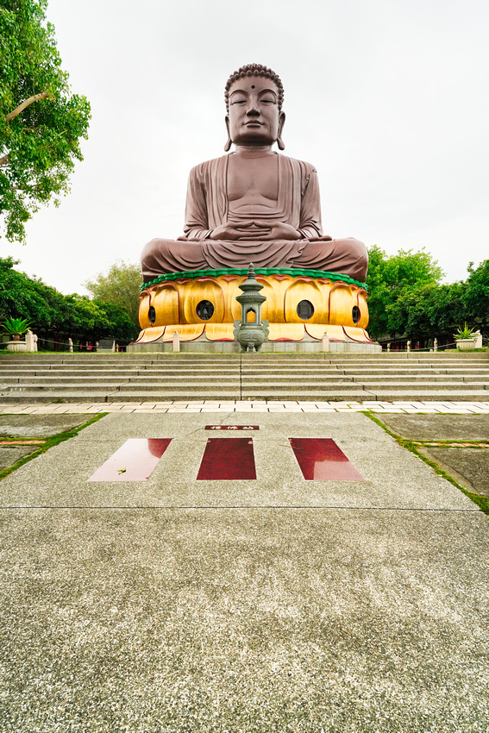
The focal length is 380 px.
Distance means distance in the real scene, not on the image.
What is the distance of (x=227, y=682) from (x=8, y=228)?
14718 mm

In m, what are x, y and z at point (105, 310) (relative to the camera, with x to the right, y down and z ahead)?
(-13.44, -5.38, 36.59)

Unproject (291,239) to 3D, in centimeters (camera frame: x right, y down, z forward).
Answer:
(227, -609, 1809)

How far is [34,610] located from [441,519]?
6.68 ft

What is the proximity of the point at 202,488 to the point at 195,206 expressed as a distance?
63.4 feet

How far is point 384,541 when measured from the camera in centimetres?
192

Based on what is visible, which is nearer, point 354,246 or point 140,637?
point 140,637

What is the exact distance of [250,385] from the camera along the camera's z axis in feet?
24.5

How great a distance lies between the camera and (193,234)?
19094 millimetres

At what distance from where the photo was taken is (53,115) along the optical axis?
37.1 feet

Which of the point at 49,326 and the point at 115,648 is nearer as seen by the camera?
the point at 115,648

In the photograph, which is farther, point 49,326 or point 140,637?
point 49,326

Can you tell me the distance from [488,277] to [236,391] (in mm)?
23806

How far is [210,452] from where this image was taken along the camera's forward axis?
11.5 feet

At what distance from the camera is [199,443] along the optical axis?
3.79 meters

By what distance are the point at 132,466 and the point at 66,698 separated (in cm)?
209

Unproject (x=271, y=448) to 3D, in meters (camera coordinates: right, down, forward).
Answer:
(0.25, 0.78, 3.57)

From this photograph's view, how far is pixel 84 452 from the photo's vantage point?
11.5 feet

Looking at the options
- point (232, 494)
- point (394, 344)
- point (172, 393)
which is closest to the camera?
point (232, 494)

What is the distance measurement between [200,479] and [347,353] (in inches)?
343

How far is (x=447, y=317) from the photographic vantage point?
28.0 m

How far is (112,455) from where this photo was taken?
3396 mm

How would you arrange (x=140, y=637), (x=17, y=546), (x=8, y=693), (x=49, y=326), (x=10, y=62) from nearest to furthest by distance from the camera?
1. (x=8, y=693)
2. (x=140, y=637)
3. (x=17, y=546)
4. (x=10, y=62)
5. (x=49, y=326)
